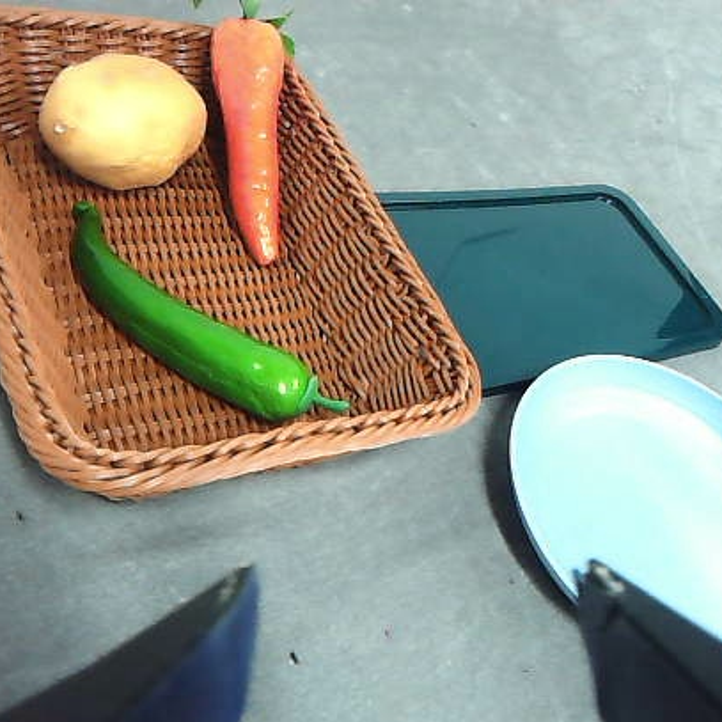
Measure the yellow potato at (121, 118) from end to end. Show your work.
True span: about 7.5 cm
Endpoints: (71, 169), (172, 68)
Apparent span = sqrt((172 - 71)^2 + (169 - 68)^2) = 143 px
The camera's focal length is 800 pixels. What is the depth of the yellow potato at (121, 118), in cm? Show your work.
Distance = focal length * true span / apparent span = 800 * 7.5 / 143 = 42.0 cm
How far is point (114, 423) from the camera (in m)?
0.350
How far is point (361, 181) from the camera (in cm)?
43.3
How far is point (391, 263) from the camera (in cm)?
40.4
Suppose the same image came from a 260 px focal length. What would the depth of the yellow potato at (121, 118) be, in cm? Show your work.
Distance = focal length * true span / apparent span = 260 * 7.5 / 143 = 13.6 cm
